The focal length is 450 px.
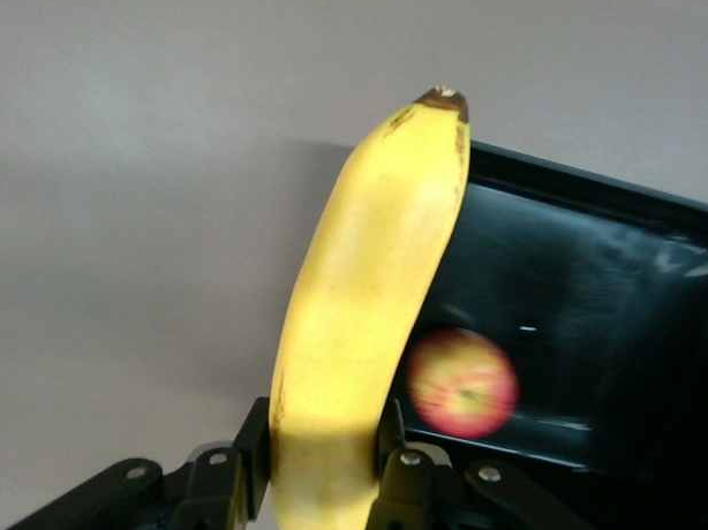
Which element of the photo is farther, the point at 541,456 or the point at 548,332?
the point at 541,456

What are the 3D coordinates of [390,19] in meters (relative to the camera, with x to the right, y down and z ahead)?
(0.026, -0.177, 0.321)

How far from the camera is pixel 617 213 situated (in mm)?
349

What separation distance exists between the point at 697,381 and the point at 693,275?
9.5 centimetres

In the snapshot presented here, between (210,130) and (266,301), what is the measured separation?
0.455 feet

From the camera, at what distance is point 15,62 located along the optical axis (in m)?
0.33

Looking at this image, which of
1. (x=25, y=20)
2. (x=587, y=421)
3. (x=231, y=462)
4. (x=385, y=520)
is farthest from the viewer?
(x=587, y=421)

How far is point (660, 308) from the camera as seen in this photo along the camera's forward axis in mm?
365

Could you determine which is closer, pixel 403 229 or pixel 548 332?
pixel 403 229

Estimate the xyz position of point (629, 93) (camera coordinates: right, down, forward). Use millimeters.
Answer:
(205, -128, 332)

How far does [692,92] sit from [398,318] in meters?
0.35

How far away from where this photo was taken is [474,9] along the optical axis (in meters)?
0.32

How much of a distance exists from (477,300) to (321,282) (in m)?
0.26

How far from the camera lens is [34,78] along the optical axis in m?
0.33

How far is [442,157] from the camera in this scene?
0.383 feet

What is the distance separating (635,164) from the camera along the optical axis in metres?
0.34

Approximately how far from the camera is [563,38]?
12.75 inches
